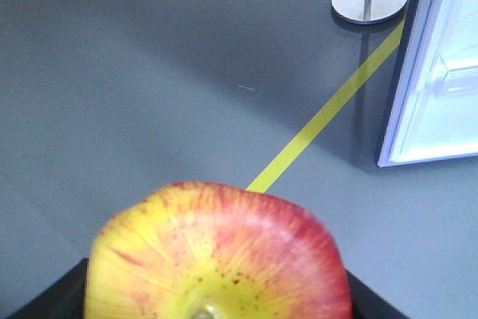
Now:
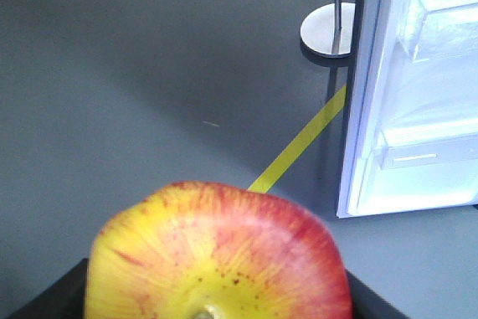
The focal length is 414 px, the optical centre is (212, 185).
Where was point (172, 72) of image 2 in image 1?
[206, 42]
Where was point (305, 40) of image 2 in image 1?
[337, 8]
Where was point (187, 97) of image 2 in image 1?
[222, 64]
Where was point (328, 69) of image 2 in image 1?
[360, 35]
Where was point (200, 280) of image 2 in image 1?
moved
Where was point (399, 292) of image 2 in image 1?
[440, 232]
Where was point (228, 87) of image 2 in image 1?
[263, 54]
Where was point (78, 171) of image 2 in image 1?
[120, 134]
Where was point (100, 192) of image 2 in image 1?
[143, 152]
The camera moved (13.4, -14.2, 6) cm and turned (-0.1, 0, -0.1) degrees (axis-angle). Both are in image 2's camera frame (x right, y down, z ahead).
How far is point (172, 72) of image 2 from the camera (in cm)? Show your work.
Match in image 1: (206, 42)
Lens distortion: small
With the camera's turn undone = (206, 42) rotated by (0.1, 0, 0.1) degrees = (206, 41)
Parallax in x = 206 - 172 = 34 px
Pixels from centre = 206 - 212 = -6 px
Depth = (focal length * move right - pixels from centre * move ahead) / parallax = (414 * 13.4 - (-6) * 6) / 34 = (5547.6 - (-36)) / 34 = 5583.6 / 34 = 164.2 cm
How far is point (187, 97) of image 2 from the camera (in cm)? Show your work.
Match in image 1: (222, 64)
Lens distortion: small
With the camera's turn undone = (222, 64) rotated by (0.1, 0, 0.1) degrees = (222, 63)
Parallax in x = 222 - 187 = 35 px
Pixels from centre = 222 - 212 = 10 px
Depth = (focal length * move right - pixels from centre * move ahead) / parallax = (414 * 13.4 - 10 * 6) / 35 = (5547.6 - 60) / 35 = 5487.6 / 35 = 156.8 cm
